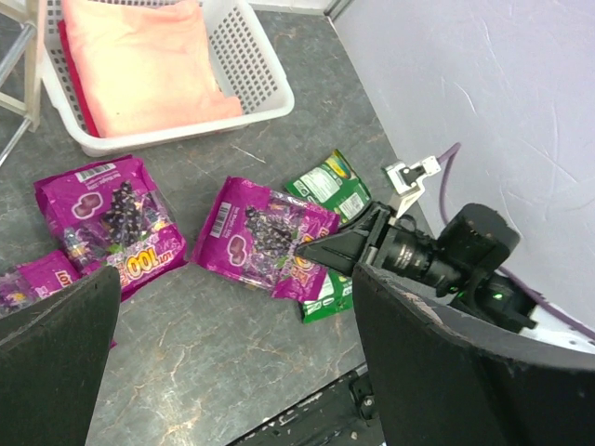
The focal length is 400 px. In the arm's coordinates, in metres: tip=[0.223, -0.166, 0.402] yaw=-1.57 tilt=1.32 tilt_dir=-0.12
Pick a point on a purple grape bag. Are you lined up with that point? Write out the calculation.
Purple grape bag: pixel (261, 222)
Where the gripper would land if it went straight down: (94, 360)
Error right in the picture ~ 0.171 m
Error up in the picture ~ 0.169 m
Picture right, in the arm's axes = (cos(yaw), sin(yaw)) = (cos(-1.57), sin(-1.57)) = (0.001, -1.000)
Picture up, in the arm's axes = (-sin(yaw), cos(yaw)) = (1.000, 0.001)
Move = error right * picture right + error up * picture up = 0.171 * (0.001, -1.000) + 0.169 * (1.000, 0.001) = (0.169, -0.171) m
Goal = tip + move = (0.223, -0.166) + (0.169, -0.171) = (0.392, -0.337) m
Length of the move = sqrt(0.169**2 + (-0.171)**2) = 0.240 m
Lined up (within 0.02 m)? 0.240 >= 0.02, so no
